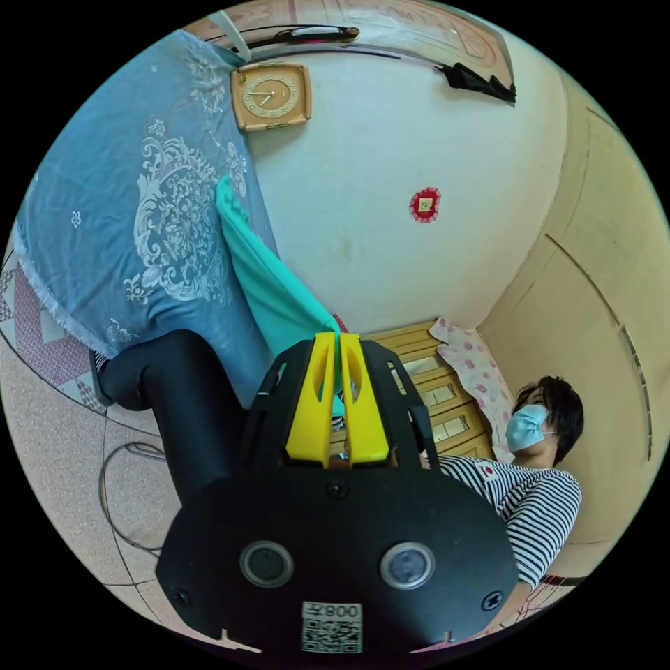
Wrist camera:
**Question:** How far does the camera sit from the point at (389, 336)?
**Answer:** 2.31 metres.

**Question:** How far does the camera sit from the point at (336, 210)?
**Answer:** 1.12 metres.

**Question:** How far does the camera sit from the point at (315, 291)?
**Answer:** 1.67 metres.

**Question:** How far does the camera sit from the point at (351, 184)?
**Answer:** 0.98 metres.

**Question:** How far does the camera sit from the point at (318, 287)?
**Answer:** 1.64 metres.

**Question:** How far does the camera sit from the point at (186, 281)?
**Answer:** 0.28 metres.

